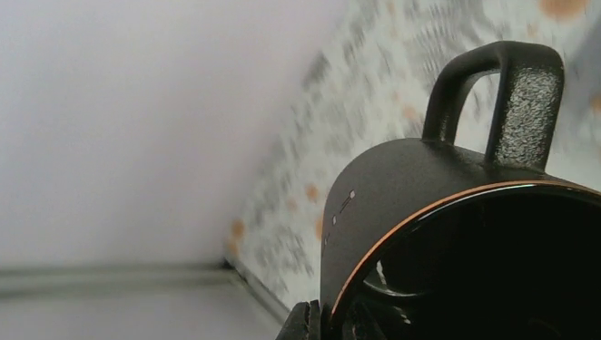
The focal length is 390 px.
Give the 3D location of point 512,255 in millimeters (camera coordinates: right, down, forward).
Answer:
(76, 30, 135)

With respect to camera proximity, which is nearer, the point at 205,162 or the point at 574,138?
the point at 574,138

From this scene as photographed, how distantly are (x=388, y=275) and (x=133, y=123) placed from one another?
36.2 centimetres

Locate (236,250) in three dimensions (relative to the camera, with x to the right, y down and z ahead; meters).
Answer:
(-0.096, 0.122, 0.596)

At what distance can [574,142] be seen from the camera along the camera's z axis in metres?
0.363

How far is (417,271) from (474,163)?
0.233 ft

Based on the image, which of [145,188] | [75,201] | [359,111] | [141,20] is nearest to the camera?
[141,20]

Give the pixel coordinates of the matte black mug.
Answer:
(399, 183)

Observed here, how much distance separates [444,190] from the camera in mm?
80

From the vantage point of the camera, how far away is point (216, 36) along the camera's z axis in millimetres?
451

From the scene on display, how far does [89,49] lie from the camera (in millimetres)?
368

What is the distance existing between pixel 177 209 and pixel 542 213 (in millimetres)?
474

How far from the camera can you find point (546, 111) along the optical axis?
91mm

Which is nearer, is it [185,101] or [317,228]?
[185,101]

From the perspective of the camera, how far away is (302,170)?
550 mm

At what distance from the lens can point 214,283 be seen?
601 mm

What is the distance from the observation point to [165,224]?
52.3 cm

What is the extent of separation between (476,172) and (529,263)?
0.066 m
